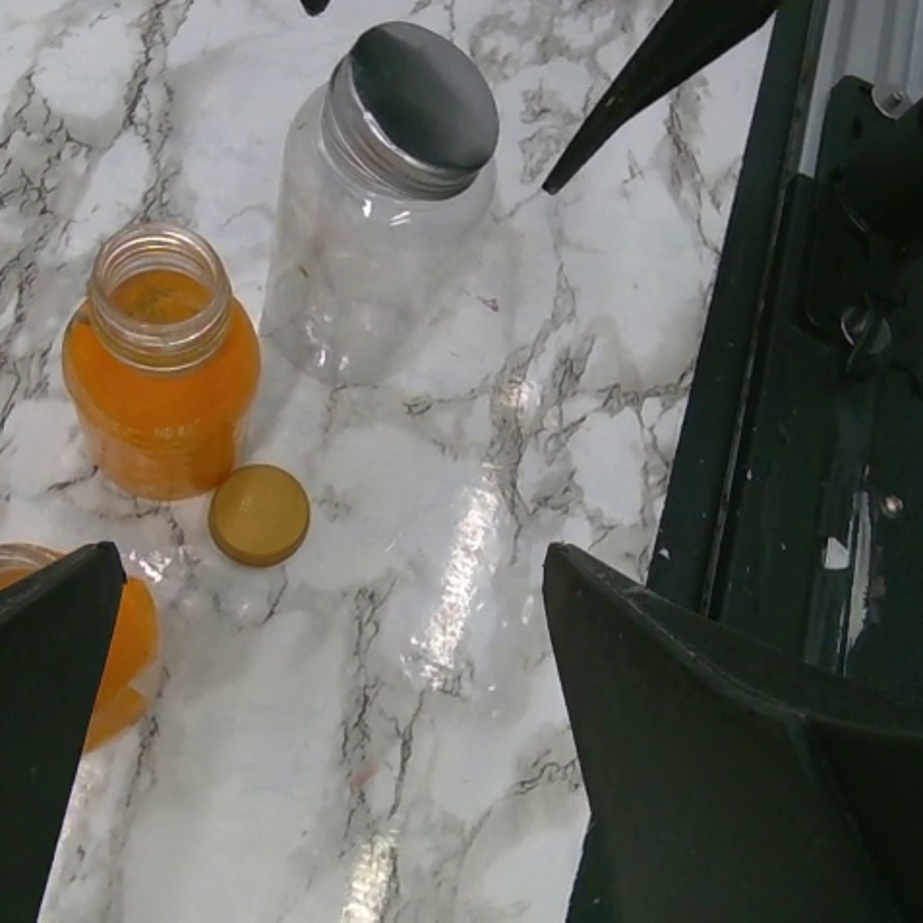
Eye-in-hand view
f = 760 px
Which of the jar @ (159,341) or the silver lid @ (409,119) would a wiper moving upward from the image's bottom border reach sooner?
the jar
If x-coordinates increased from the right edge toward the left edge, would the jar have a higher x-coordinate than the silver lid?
yes
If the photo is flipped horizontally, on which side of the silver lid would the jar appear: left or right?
right
